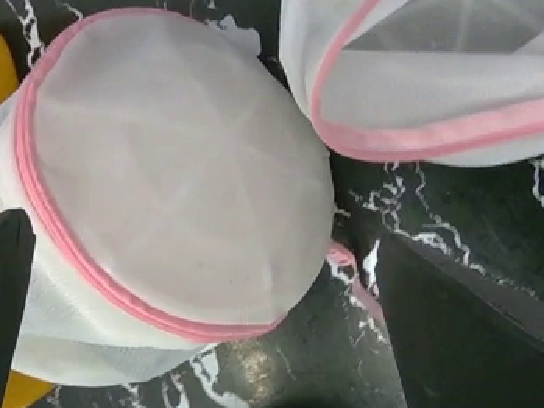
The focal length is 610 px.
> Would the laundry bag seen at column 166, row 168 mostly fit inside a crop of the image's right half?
no
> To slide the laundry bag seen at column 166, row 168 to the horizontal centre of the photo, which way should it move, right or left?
right
